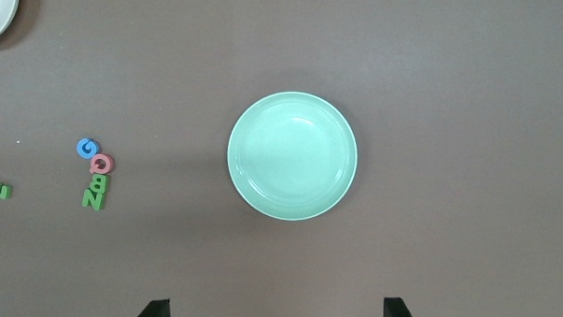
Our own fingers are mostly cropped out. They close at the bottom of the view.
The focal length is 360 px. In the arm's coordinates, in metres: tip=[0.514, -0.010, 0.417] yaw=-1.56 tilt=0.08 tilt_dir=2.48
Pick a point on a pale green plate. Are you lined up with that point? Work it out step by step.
Pale green plate: at (291, 144)
Spot straight below the gripper: (303, 165)
Error right in the image ≈ -0.019 m
Error up in the image ≈ 0.032 m
Image right, in the arm's axes = (cos(yaw), sin(yaw)) = (cos(-1.56), sin(-1.56)) = (0.011, -1.000)
Image up, in the arm's axes = (-sin(yaw), cos(yaw)) = (1.000, 0.011)
Move = error right * image right + error up * image up = -0.019 * (0.011, -1.000) + 0.032 * (1.000, 0.011) = (0.032, 0.019) m
New position = tip + move = (0.514, -0.010) + (0.032, 0.019) = (0.546, 0.009) m
Distance to move = sqrt(0.032^2 + 0.019^2) = 0.037 m
Lined up (within 0.02 m)? 0.037 >= 0.02, so no
